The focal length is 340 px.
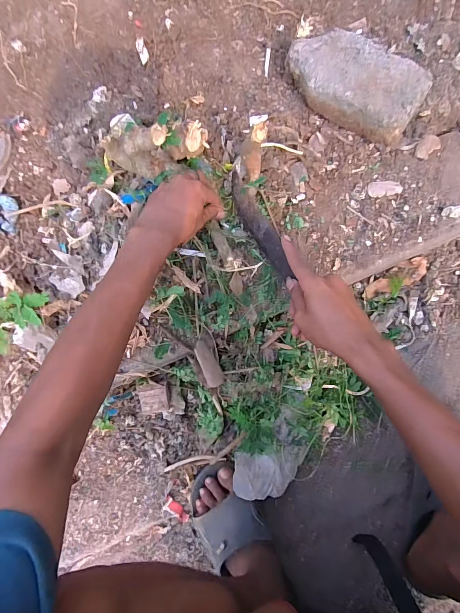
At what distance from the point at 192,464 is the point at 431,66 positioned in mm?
776

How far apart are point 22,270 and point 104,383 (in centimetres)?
30.2

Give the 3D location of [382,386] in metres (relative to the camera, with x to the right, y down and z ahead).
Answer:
(0.149, 0.078, 0.332)

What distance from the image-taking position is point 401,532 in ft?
1.759

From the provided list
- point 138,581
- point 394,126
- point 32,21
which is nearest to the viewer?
point 138,581

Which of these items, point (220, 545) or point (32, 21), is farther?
point (32, 21)

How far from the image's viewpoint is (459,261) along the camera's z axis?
1.985 feet

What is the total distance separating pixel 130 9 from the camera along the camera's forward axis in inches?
24.43

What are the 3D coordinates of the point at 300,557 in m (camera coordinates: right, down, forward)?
(0.114, 0.407, 0.553)

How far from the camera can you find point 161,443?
59.9cm

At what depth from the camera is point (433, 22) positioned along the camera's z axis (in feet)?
1.923

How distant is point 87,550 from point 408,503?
543 millimetres

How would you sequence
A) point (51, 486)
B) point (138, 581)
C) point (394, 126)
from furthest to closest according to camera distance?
1. point (394, 126)
2. point (138, 581)
3. point (51, 486)

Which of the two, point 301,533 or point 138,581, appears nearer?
point 138,581

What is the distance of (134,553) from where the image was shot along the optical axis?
1.913 ft

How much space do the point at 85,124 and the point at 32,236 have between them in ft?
0.687

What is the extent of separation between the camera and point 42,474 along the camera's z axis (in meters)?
0.253

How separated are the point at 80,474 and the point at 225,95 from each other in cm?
70.6

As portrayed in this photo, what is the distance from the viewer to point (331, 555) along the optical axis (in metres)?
0.548

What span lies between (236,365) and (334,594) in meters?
0.386

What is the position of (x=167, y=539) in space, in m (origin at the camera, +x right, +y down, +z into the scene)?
(-0.106, 0.397, 0.581)

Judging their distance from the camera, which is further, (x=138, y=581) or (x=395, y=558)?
(x=395, y=558)

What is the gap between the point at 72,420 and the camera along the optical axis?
0.937 feet
